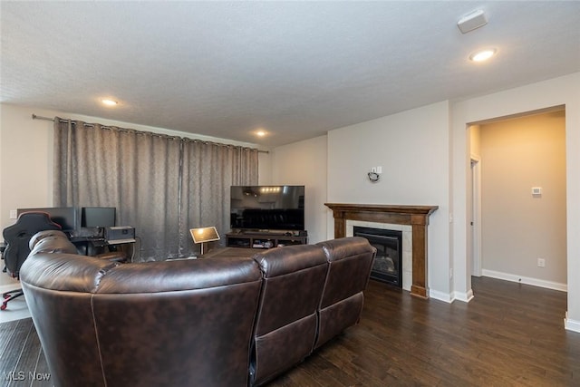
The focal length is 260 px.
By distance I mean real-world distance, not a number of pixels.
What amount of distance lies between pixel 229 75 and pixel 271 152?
370 centimetres

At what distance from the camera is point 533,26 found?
6.07 feet

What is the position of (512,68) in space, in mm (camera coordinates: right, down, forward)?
(2103, -1182, 2457)

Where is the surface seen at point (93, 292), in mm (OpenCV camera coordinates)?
(-888, 447, 1177)

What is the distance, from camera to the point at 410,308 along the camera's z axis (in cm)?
302

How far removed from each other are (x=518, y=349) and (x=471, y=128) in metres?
3.01

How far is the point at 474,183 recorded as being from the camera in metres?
4.27

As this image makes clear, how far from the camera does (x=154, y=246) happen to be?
4.51 meters

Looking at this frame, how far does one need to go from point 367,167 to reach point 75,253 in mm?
3724

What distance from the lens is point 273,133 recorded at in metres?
4.95

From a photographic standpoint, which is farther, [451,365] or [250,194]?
[250,194]

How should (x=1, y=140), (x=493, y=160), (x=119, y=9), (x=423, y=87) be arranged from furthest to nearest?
(x=493, y=160) → (x=1, y=140) → (x=423, y=87) → (x=119, y=9)

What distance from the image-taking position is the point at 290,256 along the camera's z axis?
1650mm

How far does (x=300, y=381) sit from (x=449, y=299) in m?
2.38

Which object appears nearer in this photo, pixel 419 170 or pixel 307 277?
pixel 307 277

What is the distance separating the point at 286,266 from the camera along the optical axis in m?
1.59

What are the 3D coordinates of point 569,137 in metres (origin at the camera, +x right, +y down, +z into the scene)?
(2.77, -0.56, 2.58)

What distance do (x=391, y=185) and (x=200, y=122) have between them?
318cm

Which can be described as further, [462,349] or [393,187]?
[393,187]

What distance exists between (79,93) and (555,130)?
6195 mm

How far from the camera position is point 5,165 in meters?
3.44

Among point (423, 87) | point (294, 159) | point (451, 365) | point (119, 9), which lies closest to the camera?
point (119, 9)

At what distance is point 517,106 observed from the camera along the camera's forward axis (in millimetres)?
2895
